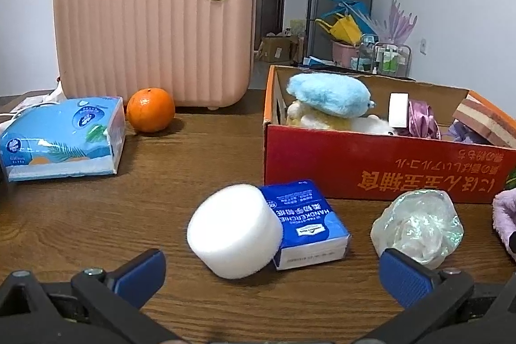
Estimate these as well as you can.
- the white sponge at (234, 230) depth value: 0.21 metres
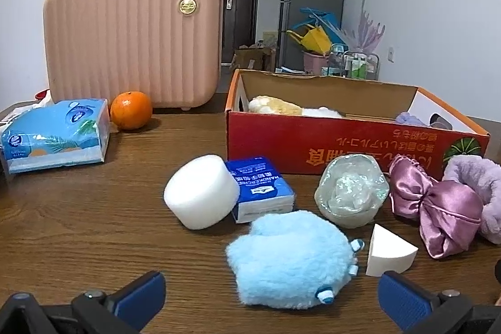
- the blue-white small box at (266, 192) depth value: 0.29 metres
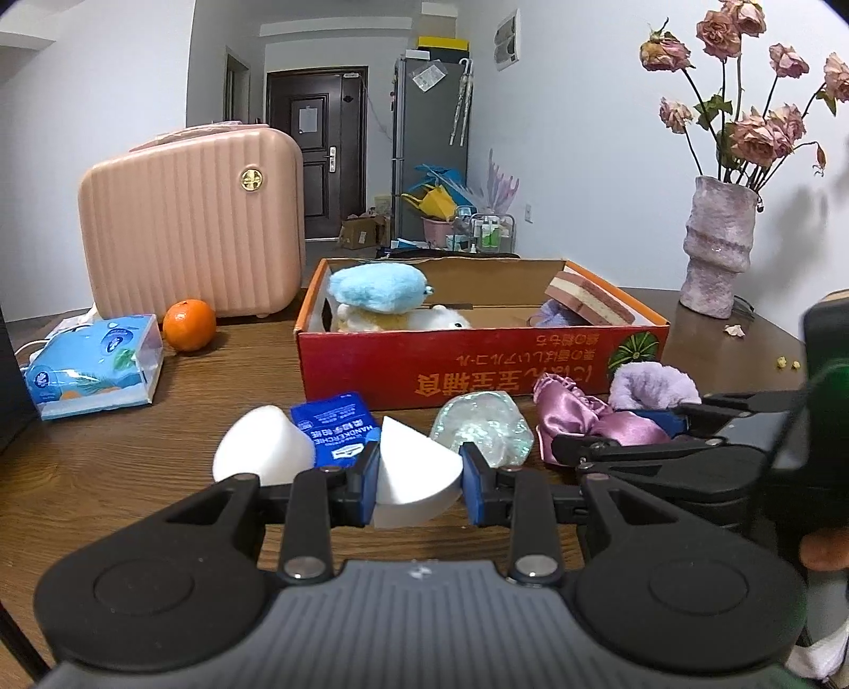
- the tissue pack at (107, 364) depth value: 0.27 metres
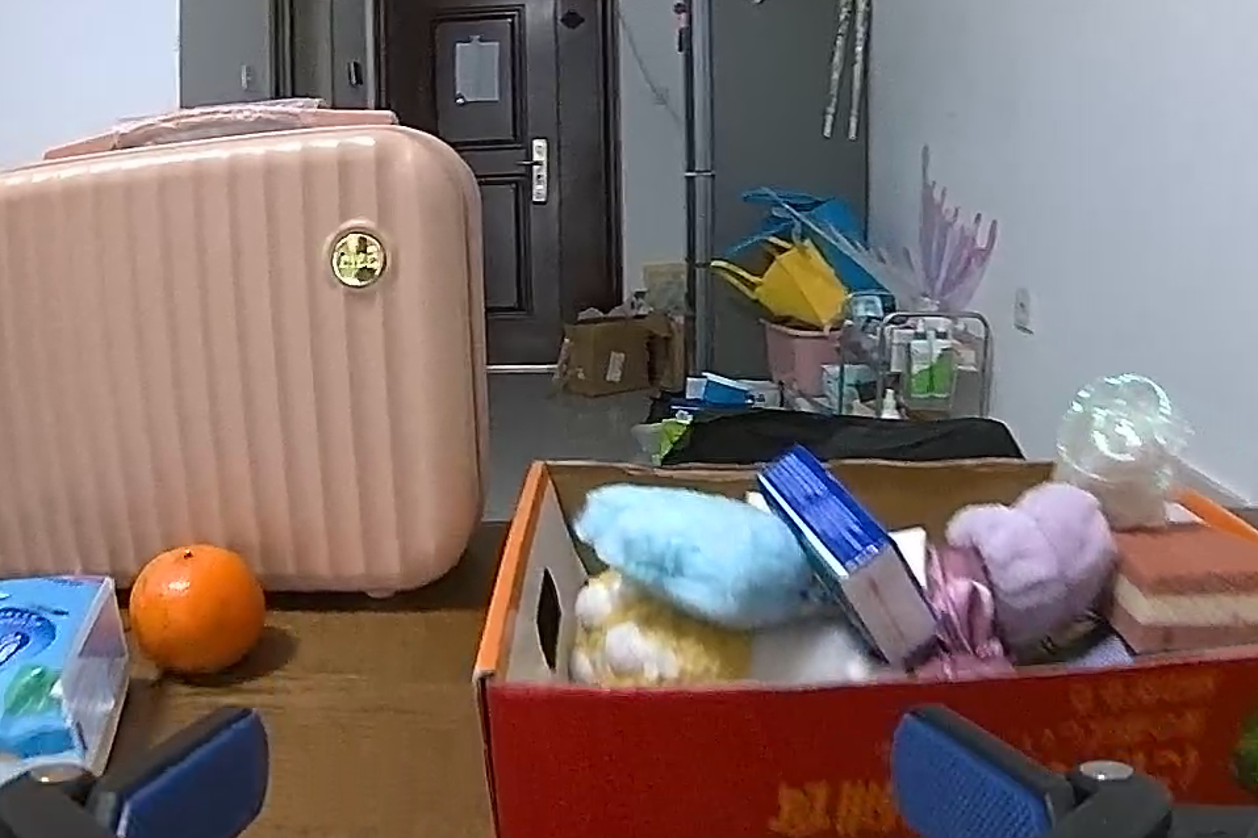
- the red cardboard box at (657, 771) depth value: 0.28 metres
